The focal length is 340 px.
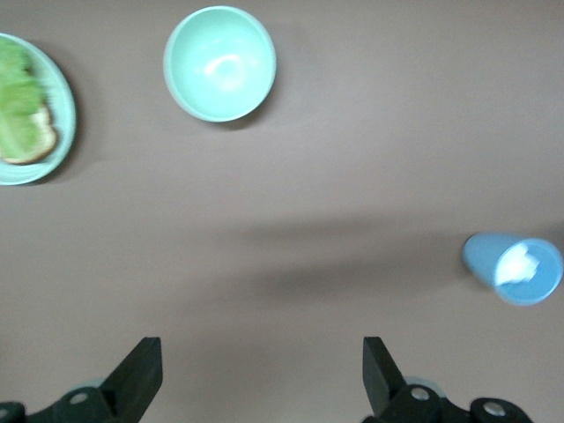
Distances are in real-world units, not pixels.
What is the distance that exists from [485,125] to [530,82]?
80 millimetres

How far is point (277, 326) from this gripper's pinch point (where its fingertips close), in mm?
380

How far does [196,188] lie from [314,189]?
0.558 feet

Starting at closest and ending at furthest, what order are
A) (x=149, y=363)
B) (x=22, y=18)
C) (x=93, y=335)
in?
1. (x=149, y=363)
2. (x=22, y=18)
3. (x=93, y=335)

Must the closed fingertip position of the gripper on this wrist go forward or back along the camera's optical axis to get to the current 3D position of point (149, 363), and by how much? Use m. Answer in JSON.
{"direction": "back", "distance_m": 0.027}

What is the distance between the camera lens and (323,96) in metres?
0.471

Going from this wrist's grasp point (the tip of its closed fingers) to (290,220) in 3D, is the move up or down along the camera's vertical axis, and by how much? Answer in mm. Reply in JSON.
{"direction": "up", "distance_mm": 54}

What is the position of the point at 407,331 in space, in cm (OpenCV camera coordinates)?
(19.0, 18.0, 52.5)

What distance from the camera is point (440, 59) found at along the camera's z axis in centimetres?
46.0

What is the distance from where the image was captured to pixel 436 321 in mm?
521

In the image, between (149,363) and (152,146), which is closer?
(149,363)

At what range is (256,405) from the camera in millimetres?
552

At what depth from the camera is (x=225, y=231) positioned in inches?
19.93

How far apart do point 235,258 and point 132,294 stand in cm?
17.3

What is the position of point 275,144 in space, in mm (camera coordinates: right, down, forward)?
(-13, -101, 484)

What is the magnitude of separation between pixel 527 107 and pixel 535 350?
1.204 ft

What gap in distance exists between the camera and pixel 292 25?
45.7 cm

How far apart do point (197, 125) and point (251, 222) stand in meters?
0.158

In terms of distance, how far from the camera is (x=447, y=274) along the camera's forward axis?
50.9 cm

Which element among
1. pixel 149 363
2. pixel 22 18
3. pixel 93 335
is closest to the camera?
pixel 149 363

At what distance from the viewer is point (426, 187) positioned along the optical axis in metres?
0.488

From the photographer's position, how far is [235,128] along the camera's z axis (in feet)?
1.580

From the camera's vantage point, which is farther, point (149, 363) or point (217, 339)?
point (217, 339)

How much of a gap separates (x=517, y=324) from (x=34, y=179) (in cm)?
74.3

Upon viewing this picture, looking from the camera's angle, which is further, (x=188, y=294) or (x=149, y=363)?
(x=188, y=294)

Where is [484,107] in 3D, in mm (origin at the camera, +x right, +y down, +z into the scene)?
(276, -150, 468)

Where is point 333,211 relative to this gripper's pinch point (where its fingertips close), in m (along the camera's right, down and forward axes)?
(0.081, -0.067, 0.333)
